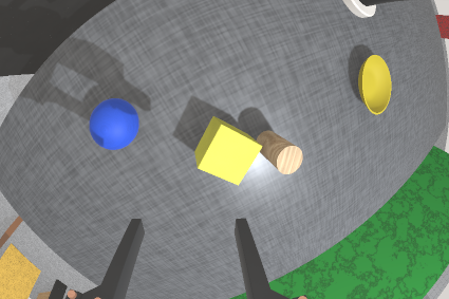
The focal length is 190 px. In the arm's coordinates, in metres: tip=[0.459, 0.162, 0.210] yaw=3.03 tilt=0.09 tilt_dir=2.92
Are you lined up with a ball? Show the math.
Ball: pixel (114, 124)
Going straight down, the gripper lands at: (185, 155)
Offset right in the picture: about -0.066 m
Offset up in the picture: about 0.057 m
Picture right, in the arm's axes = (cos(yaw), sin(yaw)) = (cos(3.03), sin(3.03)) = (-0.994, 0.111)
Picture up, in the arm's axes = (-sin(yaw), cos(yaw)) = (-0.111, -0.994)
Move = offset right * picture right + offset up * picture up = -0.066 * (-0.994, 0.111) + 0.057 * (-0.111, -0.994) = (0.059, -0.064) m
Goal = tip + move = (0.459, 0.162) + (0.059, -0.064) = (0.518, 0.098) m
Distance to move = sqrt(0.059^2 + (-0.064)^2) = 0.087 m
Lined up (within 0.02 m)? 0.087 >= 0.02, so no
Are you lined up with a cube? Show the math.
Cube: pixel (226, 151)
Going straight down, the gripper lands at: (185, 155)
Offset right in the picture: about 0.042 m
Offset up in the picture: about 0.022 m
Picture right, in the arm's axes = (cos(yaw), sin(yaw)) = (cos(3.03), sin(3.03)) = (-0.994, 0.111)
Picture up, in the arm's axes = (-sin(yaw), cos(yaw)) = (-0.111, -0.994)
Move = offset right * picture right + offset up * picture up = 0.042 * (-0.994, 0.111) + 0.022 * (-0.111, -0.994) = (-0.044, -0.017) m
Goal = tip + move = (0.459, 0.162) + (-0.044, -0.017) = (0.415, 0.145) m
Distance to move = sqrt((-0.044)^2 + (-0.017)^2) = 0.047 m
Lined up (within 0.02 m)? 0.047 >= 0.02, so no
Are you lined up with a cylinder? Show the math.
Cylinder: pixel (280, 152)
Going straight down, the gripper lands at: (185, 155)
Offset right in the picture: about 0.097 m
Offset up in the picture: about 0.024 m
Picture right, in the arm's axes = (cos(yaw), sin(yaw)) = (cos(3.03), sin(3.03)) = (-0.994, 0.111)
Picture up, in the arm's axes = (-sin(yaw), cos(yaw)) = (-0.111, -0.994)
Move = offset right * picture right + offset up * picture up = 0.097 * (-0.994, 0.111) + 0.024 * (-0.111, -0.994) = (-0.099, -0.013) m
Goal = tip + move = (0.459, 0.162) + (-0.099, -0.013) = (0.360, 0.149) m
Distance to move = sqrt((-0.099)^2 + (-0.013)^2) = 0.100 m
Lined up (within 0.02 m)? 0.100 >= 0.02, so no
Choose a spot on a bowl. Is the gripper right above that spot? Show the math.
Bowl: pixel (375, 83)
Going straight down, the gripper lands at: (185, 155)
Offset right in the picture: about 0.335 m
Offset up in the picture: about 0.133 m
Picture right, in the arm's axes = (cos(yaw), sin(yaw)) = (cos(3.03), sin(3.03)) = (-0.994, 0.111)
Picture up, in the arm's axes = (-sin(yaw), cos(yaw)) = (-0.111, -0.994)
Move = offset right * picture right + offset up * picture up = 0.335 * (-0.994, 0.111) + 0.133 * (-0.111, -0.994) = (-0.348, -0.095) m
Goal = tip + move = (0.459, 0.162) + (-0.348, -0.095) = (0.111, 0.067) m
Distance to move = sqrt((-0.348)^2 + (-0.095)^2) = 0.361 m
Lined up (within 0.02 m)? 0.361 >= 0.02, so no
